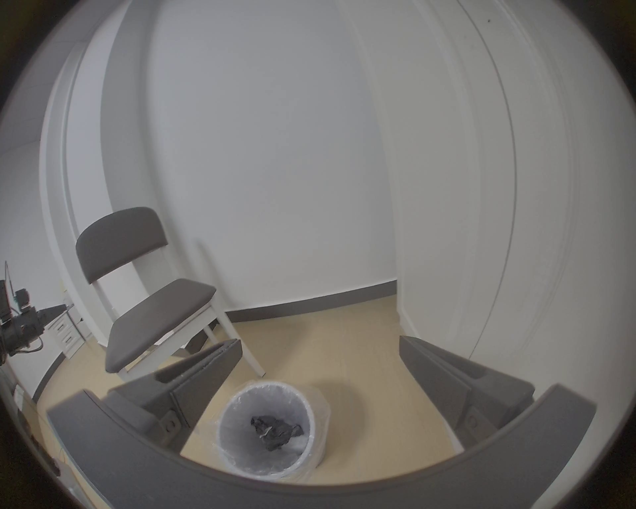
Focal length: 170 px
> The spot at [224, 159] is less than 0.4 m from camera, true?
no
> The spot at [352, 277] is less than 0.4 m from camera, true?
no
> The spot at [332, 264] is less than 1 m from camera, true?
yes
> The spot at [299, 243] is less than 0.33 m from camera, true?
no
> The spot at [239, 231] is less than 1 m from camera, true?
yes
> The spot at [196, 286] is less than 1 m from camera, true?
yes
